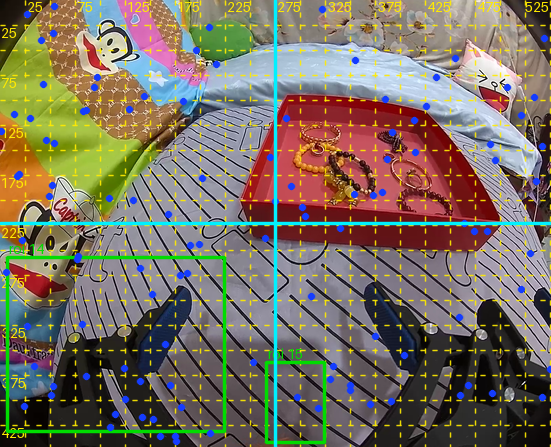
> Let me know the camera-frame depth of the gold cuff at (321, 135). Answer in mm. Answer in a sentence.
Its depth is about 291 mm.
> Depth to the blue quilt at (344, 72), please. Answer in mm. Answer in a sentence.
I'd say 447 mm.
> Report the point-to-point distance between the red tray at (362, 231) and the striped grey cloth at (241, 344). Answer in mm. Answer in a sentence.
It's about 127 mm.
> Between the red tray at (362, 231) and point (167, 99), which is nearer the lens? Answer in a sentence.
Pretty sure it's the red tray at (362, 231).
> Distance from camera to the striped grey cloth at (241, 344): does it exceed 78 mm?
yes
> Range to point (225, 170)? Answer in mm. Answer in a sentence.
Point (225, 170) sits about 262 mm away.
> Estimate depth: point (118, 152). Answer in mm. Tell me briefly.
284 mm.
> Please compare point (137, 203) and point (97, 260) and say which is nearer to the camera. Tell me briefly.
Point (97, 260), by the look of it.
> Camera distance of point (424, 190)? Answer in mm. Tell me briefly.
Around 199 mm.
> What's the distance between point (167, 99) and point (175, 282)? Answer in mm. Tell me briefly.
449 mm or so.
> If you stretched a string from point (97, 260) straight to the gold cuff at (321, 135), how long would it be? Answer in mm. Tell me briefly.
Just about 354 mm.
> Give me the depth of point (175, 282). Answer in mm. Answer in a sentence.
The depth is 172 mm.
